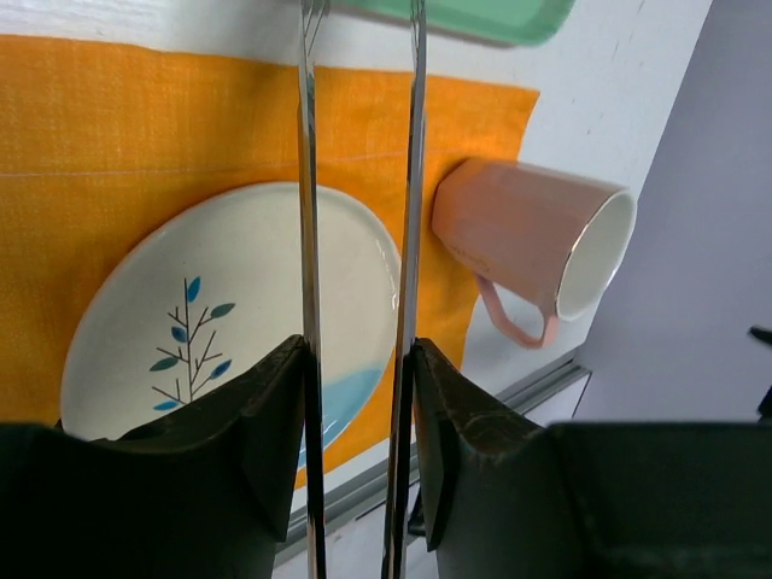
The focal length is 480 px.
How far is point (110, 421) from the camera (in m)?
0.226
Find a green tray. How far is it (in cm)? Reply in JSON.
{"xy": [502, 21], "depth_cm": 29.6}
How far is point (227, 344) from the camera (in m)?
0.255
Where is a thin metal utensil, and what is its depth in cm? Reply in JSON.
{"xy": [403, 386], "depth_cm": 13.6}
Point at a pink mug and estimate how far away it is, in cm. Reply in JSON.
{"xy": [545, 234], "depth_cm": 26.0}
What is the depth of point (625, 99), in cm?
45.8
